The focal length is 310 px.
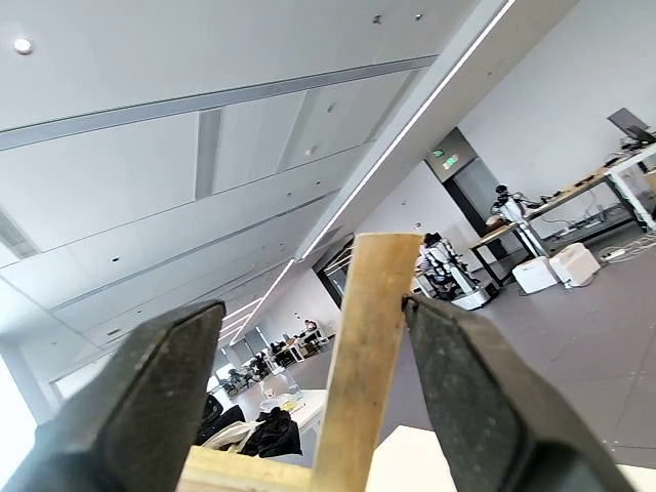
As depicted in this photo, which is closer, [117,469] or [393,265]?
[117,469]

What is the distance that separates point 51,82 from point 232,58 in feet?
2.751

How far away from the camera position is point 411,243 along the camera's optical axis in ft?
0.328

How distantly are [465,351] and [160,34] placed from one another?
6.163 ft

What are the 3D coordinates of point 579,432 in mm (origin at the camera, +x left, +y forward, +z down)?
(-41, 49, 25)

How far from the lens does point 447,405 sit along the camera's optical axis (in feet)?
0.234

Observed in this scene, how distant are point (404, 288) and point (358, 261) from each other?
0.017 meters

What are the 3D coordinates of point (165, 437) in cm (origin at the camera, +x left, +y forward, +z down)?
(3.3, 6.5, 3.5)

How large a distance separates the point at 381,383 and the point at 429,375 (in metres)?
0.027

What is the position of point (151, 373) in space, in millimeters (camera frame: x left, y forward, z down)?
(34, 62, 20)

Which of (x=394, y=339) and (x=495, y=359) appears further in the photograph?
(x=394, y=339)

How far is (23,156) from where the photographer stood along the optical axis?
1511 mm

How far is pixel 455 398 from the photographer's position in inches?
2.69

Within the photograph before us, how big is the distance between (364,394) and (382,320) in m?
0.026

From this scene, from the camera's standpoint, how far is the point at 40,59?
1212mm

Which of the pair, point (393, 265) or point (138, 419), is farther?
point (393, 265)

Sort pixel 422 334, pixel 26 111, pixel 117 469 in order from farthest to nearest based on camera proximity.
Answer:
pixel 26 111 > pixel 422 334 > pixel 117 469

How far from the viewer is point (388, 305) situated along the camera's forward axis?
0.329 ft

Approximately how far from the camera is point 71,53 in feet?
4.125

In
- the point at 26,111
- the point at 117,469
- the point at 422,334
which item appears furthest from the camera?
the point at 26,111

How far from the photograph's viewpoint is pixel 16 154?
1485mm

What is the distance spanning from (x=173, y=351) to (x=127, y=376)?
0.011 metres

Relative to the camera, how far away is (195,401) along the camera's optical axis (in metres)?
0.077
